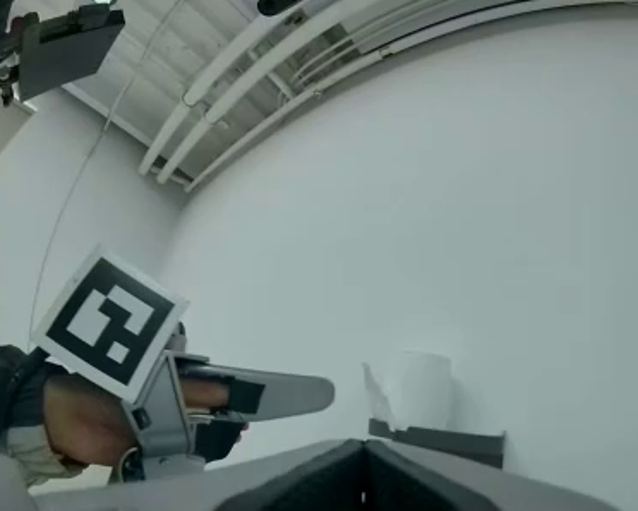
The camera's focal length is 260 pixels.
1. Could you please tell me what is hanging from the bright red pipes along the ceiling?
The ceiling pipes are white, not red.
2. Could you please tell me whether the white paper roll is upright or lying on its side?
It's standing upright.
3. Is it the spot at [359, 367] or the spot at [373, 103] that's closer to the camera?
The spot at [359, 367], it seems.
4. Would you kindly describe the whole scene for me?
The camera looks up past a dark gripper tip towards a plain white wall, with white pipes running along the ceiling. On the left, a person's hand is at a grey gripper device with a black-and-white square marker attached. Near the bottom, a white paper roll sits by a dark grey surface.
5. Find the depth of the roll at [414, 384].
11.3 inches.
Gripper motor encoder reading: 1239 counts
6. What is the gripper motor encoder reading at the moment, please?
1239 counts
